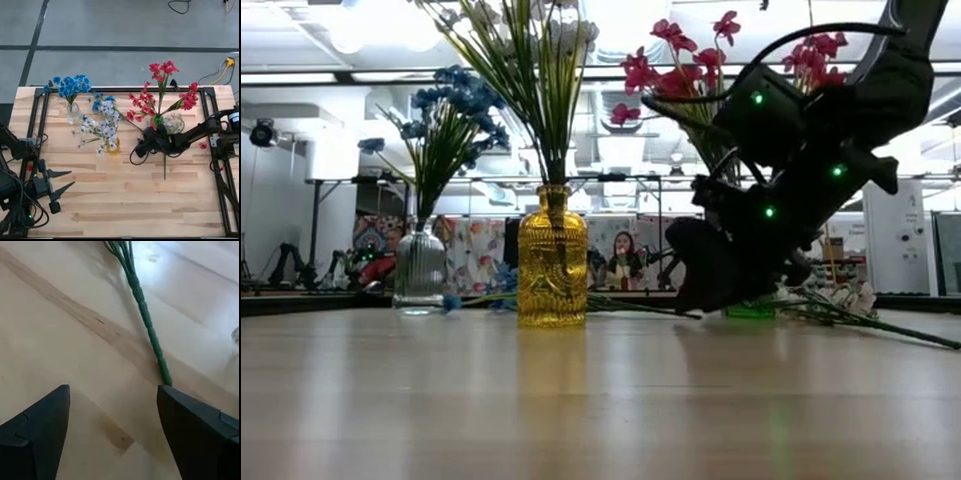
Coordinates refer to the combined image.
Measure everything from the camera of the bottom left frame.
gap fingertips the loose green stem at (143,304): 7.6 centimetres.
